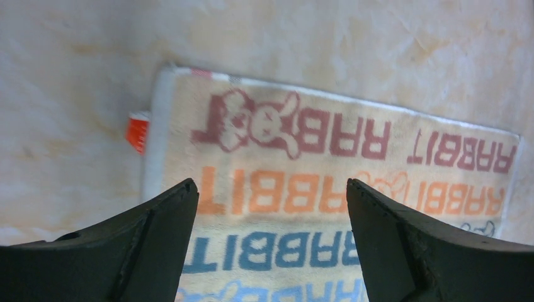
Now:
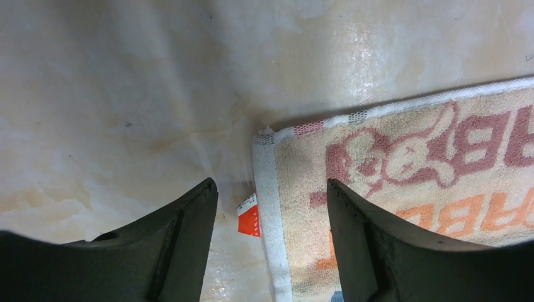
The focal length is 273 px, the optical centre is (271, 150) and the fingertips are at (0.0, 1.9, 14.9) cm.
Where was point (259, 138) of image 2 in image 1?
[165, 65]
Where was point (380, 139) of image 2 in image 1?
[248, 101]
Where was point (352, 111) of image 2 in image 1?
[232, 75]
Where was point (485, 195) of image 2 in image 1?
[319, 176]
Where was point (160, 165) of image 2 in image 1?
[77, 66]
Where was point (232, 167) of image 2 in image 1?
[137, 89]
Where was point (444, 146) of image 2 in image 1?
[291, 123]
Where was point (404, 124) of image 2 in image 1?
[264, 94]
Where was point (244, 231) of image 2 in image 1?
[128, 139]
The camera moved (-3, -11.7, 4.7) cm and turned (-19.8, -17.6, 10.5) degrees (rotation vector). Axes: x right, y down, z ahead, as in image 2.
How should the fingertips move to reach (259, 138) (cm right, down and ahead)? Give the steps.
Same point in image 1: (165, 65)
Lens distortion: small
Without the rotation = (165, 65) rotated by (19.8, 17.6, -10.5) degrees = (221, -26)
Disparity in y = -26 - 138 = -164 px
Pixels from centre = -26 - 150 = -176 px
Depth = (focal length · move down - pixels from centre · move ahead) / disparity = (273 · (-11.7) - (-176) · 4.7) / (-164) = (-3194.1 - (-827.2)) / (-164) = -2366.9 / (-164) = 14.4 cm
Right of the camera = (x - centre x) · depth / focal length = (259 - 271) · 14.4 / 273 = -0.6 cm
Down from the camera = (y - centre y) · depth / focal length = (138 - 150) · 14.4 / 273 = -0.6 cm
From the fingertips = (right, down, depth) - fingertips = (-0.6, -0.6, 14.4) - (0.0, 1.9, 14.9) = (-0.6, -2.5, -0.5) cm
Between the fingers? no
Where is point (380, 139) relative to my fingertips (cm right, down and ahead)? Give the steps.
Same point in image 1: (248, 101)
Lens distortion: small
Without the rotation = (248, 101) rotated by (19.8, 17.6, -10.5) degrees = (316, -12)
Disparity in y = -12 - 139 = -151 px
Pixels from centre = -12 - 150 = -162 px
Depth = (focal length · move down - pixels from centre · move ahead) / disparity = (273 · (-11.7) - (-162) · 4.7) / (-151) = (-3194.1 - (-761.4)) / (-151) = -2432.7 / (-151) = 16.1 cm
Right of the camera = (x - centre x) · depth / focal length = (380 - 271) · 16.1 / 273 = 6.4 cm
Down from the camera = (y - centre y) · depth / focal length = (139 - 150) · 16.1 / 273 = -0.6 cm
From the fingertips = (right, down, depth) - fingertips = (6.4, -0.6, 16.1) - (0.0, 1.9, 14.9) = (6.4, -2.5, 1.2) cm
Between the fingers? no
